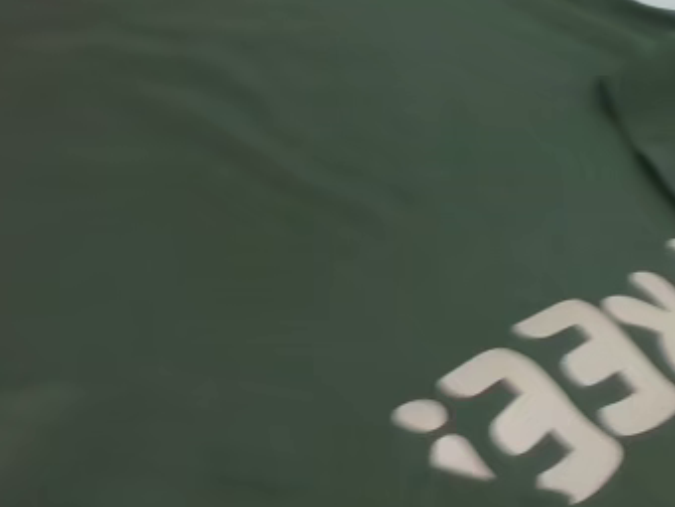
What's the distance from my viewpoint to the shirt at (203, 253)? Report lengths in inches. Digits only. 14.8
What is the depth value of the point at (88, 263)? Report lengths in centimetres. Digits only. 36.1
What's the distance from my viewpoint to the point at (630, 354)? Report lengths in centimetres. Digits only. 36.0
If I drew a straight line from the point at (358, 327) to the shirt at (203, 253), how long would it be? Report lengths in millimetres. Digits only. 56
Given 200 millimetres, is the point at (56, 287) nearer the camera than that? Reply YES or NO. NO
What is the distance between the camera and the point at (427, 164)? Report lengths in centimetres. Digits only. 45.2
